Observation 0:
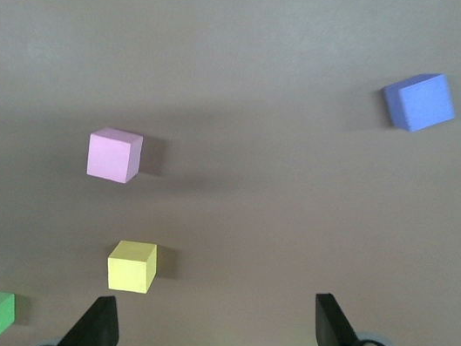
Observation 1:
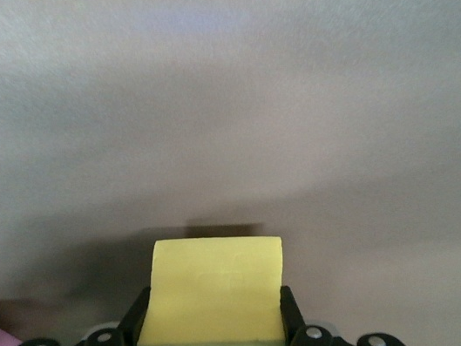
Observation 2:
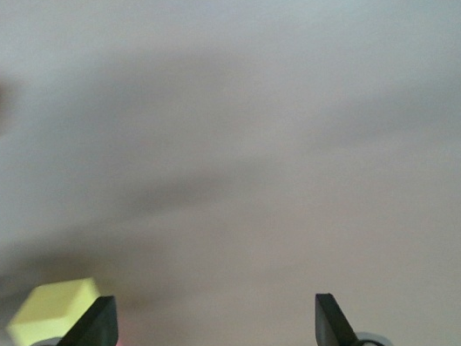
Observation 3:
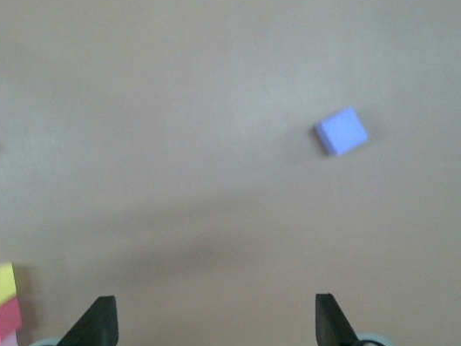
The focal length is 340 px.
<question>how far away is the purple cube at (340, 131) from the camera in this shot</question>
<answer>56.1 cm.</answer>
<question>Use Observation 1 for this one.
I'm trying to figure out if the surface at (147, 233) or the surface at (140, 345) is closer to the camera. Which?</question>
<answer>The surface at (140, 345).</answer>
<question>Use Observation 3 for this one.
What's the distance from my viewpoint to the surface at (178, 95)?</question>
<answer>62.6 cm.</answer>
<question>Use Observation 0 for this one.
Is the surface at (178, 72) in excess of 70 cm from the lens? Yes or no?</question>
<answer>No.</answer>
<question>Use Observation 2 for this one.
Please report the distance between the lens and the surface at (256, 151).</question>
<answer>34.2 cm.</answer>
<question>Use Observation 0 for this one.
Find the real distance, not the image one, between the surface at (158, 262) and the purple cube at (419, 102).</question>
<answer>48.7 cm.</answer>
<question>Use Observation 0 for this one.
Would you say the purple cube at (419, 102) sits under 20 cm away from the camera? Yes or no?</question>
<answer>No.</answer>
